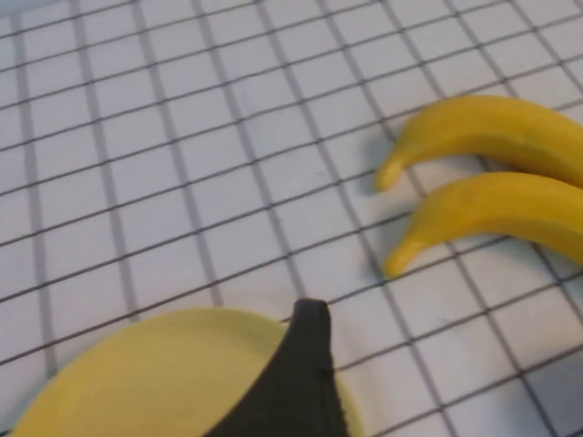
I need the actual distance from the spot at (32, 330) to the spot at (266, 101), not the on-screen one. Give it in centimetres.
Around 22.5 centimetres.
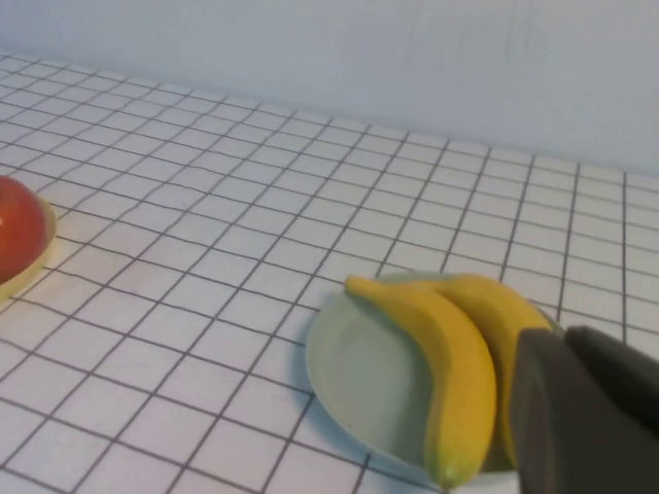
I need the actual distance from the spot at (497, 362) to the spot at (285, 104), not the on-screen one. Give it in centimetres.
Around 51.1 centimetres.
